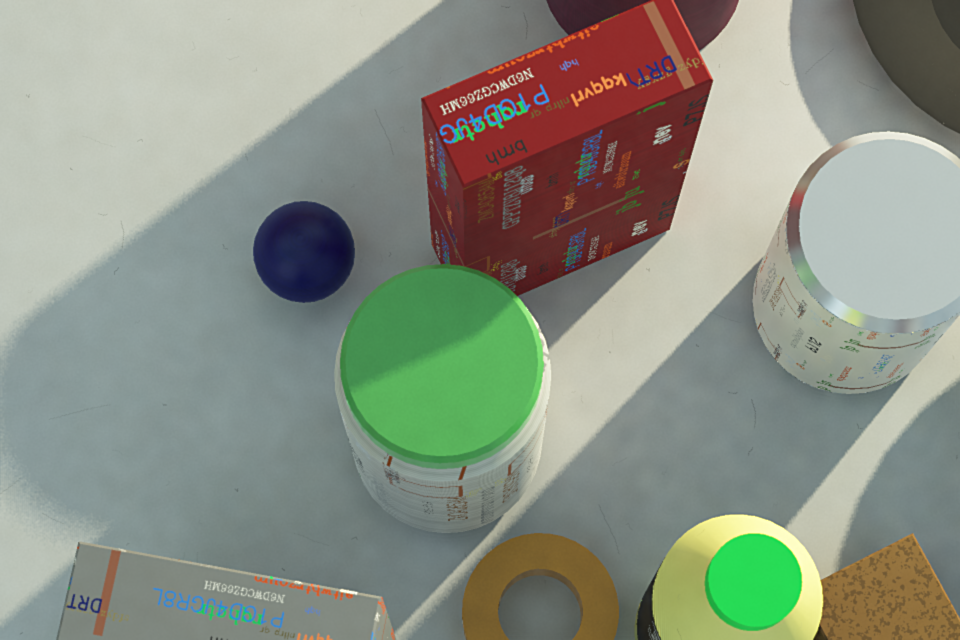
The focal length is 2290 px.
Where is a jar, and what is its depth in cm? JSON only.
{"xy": [444, 396], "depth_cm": 75.6}
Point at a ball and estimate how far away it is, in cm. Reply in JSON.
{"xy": [304, 251], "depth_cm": 87.4}
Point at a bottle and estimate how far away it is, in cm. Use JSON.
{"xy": [733, 586], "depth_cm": 72.7}
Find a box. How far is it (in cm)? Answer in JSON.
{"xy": [565, 148], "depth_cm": 74.6}
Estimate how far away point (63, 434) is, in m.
0.90
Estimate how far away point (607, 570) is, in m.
0.89
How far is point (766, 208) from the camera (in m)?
0.92
